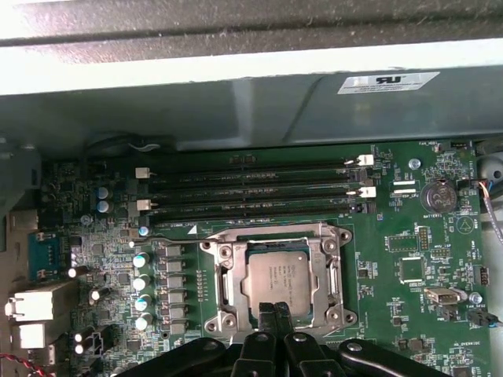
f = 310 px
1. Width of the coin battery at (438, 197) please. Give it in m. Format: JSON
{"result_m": 0.023}
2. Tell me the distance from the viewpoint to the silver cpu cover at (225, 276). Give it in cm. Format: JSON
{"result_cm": 20.6}
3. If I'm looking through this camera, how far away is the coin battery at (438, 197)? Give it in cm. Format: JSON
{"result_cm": 20.8}
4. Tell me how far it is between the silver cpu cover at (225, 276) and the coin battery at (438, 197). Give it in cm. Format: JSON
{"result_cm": 15.2}
